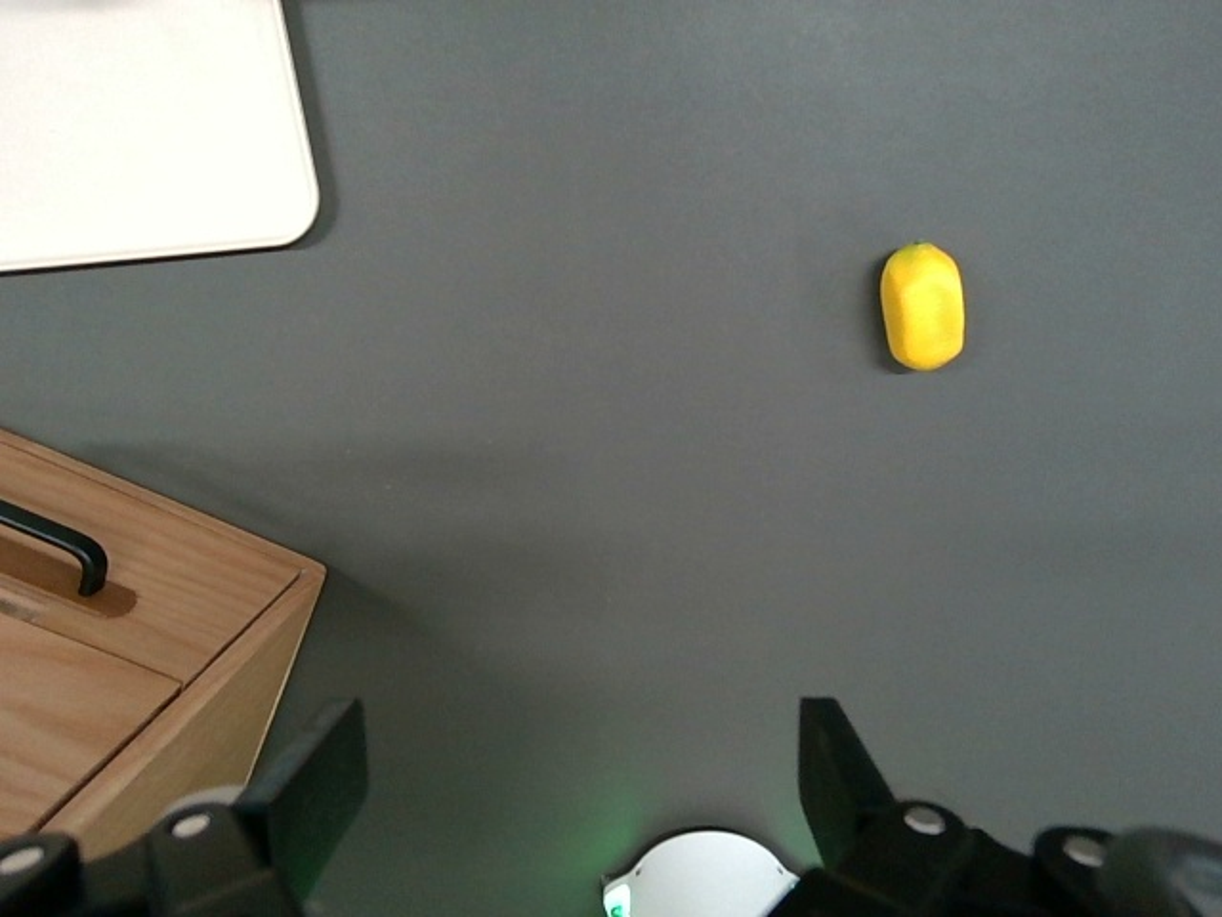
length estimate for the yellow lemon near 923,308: 3.2 inches.
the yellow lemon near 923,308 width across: 2.0 inches.
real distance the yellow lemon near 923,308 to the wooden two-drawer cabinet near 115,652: 20.2 inches.
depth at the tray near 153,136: 18.6 inches.
